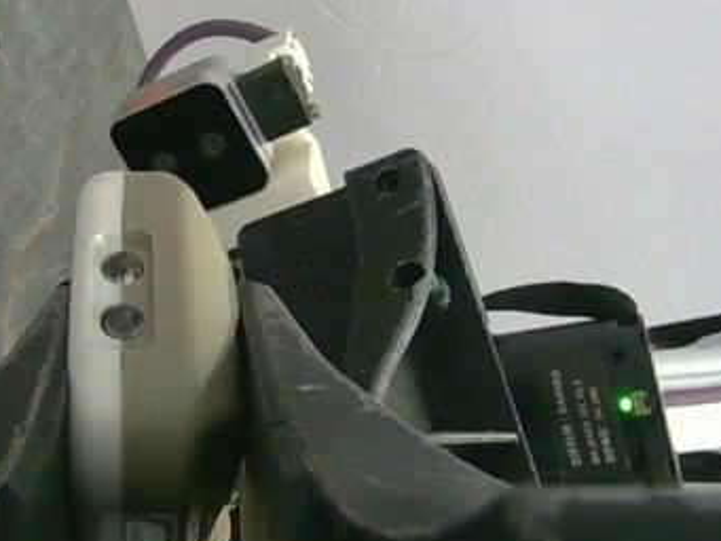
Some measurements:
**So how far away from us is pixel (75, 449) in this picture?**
It's 9.9 centimetres away.

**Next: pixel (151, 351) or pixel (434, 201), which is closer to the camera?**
pixel (151, 351)

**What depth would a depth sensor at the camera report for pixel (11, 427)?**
The depth is 8.4 centimetres.

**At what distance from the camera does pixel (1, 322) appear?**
Roughly 49.6 centimetres from the viewpoint.

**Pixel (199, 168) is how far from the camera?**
Maybe 26.9 centimetres.

